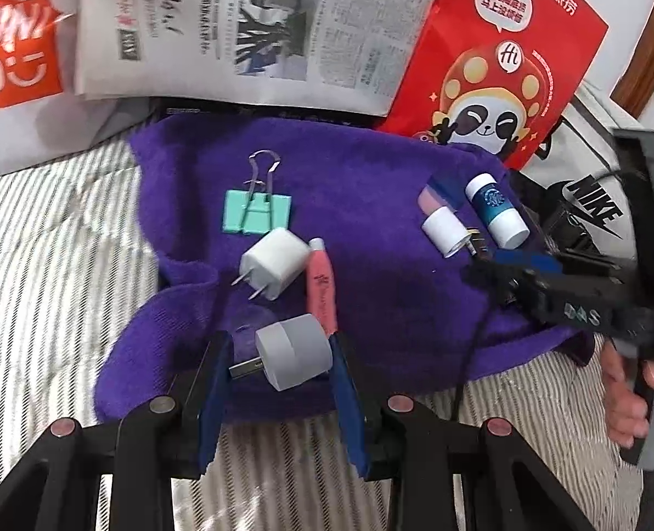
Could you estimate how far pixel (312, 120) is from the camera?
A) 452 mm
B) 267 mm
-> B
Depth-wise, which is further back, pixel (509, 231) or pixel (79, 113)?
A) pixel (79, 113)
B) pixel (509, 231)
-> B
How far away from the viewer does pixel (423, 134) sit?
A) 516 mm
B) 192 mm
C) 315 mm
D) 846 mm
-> C
